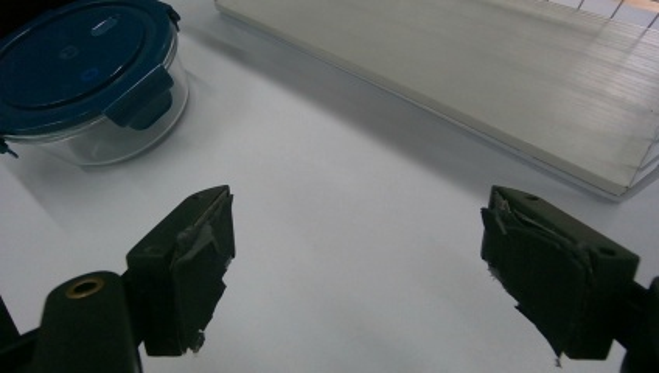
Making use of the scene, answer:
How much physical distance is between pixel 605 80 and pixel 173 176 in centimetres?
32.8

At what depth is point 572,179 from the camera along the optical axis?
0.218m

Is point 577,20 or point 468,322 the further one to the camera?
point 577,20

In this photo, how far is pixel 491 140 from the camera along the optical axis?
24.0 centimetres

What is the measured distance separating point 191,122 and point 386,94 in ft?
0.550

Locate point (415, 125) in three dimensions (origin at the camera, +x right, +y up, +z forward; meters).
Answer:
(0.067, 0.047, 0.261)

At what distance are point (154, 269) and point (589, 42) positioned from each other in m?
0.333

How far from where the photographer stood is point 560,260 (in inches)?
2.67

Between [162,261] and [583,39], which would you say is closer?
[162,261]

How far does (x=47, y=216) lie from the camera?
25.5 cm

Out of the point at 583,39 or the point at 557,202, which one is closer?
the point at 557,202

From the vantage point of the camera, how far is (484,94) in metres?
0.248

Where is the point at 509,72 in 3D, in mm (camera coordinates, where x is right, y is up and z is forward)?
(137, 87, 255)

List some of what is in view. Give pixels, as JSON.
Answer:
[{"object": "clear wall", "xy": [100, 135]}]

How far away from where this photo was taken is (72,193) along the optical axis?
264 millimetres

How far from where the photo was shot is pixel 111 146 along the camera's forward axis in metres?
0.263

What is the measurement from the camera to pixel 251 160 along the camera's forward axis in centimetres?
26.2

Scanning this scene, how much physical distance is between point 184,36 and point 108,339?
14.85 inches
